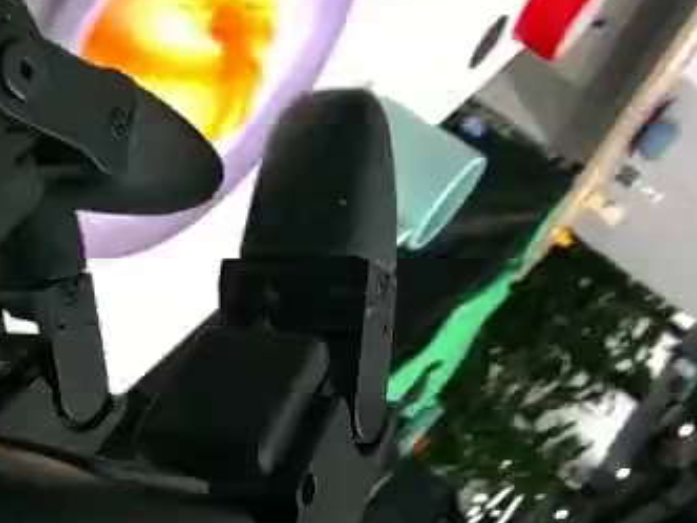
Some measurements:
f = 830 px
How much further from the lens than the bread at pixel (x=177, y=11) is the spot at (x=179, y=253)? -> About 8.3 inches further away.
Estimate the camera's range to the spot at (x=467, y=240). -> 44.8 inches.
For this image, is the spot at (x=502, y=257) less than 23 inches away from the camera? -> no
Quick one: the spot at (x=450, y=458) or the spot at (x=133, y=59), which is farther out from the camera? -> The spot at (x=450, y=458), it's more distant.
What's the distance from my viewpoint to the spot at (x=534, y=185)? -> The camera is 46.7 inches from the spot at (x=534, y=185).
